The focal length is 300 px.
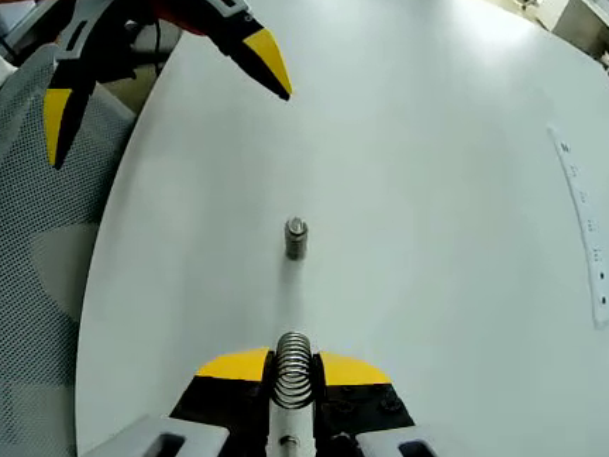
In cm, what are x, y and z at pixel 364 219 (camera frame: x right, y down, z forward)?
(5.3, -0.8, 26.1)

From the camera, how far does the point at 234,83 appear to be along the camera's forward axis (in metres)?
0.317

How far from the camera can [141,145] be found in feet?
0.923

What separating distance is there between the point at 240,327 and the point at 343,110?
0.241m

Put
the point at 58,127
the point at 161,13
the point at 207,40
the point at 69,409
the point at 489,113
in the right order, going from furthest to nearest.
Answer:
the point at 207,40 → the point at 489,113 → the point at 69,409 → the point at 161,13 → the point at 58,127

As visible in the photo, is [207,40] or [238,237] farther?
[207,40]

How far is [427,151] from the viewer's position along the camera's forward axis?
293 millimetres

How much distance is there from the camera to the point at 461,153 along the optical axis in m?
0.296

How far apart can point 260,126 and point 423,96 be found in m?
0.205

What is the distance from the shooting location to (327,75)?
327 millimetres

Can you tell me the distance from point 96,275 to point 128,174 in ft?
0.360

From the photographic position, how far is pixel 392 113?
1.013 feet

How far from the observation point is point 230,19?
0.149m

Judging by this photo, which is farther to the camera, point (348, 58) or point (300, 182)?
point (348, 58)

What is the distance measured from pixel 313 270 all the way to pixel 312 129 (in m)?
0.145

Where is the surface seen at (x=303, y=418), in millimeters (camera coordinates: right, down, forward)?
(2, 148, 200)

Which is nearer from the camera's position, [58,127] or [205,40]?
[58,127]

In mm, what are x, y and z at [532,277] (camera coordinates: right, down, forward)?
(241, 55, 247)

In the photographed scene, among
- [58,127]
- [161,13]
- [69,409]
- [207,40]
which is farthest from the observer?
[207,40]

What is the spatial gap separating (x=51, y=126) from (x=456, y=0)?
74.8 centimetres

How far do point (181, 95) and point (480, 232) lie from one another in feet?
1.193

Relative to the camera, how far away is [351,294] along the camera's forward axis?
23.8cm

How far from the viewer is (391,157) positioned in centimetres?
28.7
